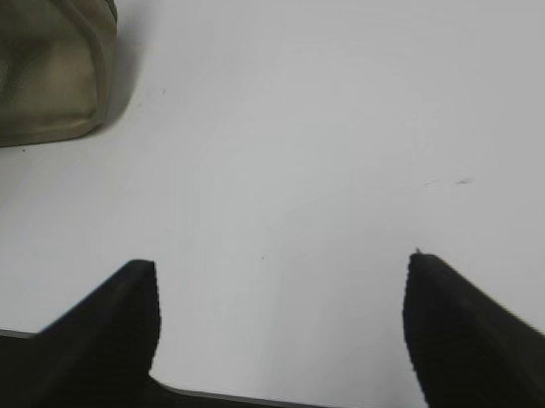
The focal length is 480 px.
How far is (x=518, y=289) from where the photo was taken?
33.1cm

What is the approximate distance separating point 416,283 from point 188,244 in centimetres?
28.6

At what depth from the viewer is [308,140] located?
1.380 ft

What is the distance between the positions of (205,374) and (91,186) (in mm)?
192

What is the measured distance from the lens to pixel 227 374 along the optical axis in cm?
32.4

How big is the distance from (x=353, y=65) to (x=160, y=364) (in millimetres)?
315

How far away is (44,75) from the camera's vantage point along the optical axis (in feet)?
1.342

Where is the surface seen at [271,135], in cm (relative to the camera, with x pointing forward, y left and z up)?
(42.8, 0.1, 6.0)

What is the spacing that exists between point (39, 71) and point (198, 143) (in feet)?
0.458

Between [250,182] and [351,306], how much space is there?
13.3cm

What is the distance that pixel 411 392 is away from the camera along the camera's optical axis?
0.304 meters

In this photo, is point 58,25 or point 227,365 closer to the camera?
point 227,365

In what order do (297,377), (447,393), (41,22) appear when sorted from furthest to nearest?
1. (41,22)
2. (297,377)
3. (447,393)

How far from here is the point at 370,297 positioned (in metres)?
0.340

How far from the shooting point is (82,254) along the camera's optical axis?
1.258 feet

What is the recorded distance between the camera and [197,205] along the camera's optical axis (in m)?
0.396

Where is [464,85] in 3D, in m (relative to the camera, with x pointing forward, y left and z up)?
(0.437, -0.175, 0.108)

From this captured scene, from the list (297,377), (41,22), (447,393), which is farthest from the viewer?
(41,22)

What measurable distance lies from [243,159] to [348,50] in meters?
0.162

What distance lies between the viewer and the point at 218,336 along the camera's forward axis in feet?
1.109

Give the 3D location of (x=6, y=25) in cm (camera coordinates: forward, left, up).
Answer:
(37.2, 20.0, 13.5)

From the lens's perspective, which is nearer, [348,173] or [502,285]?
[502,285]
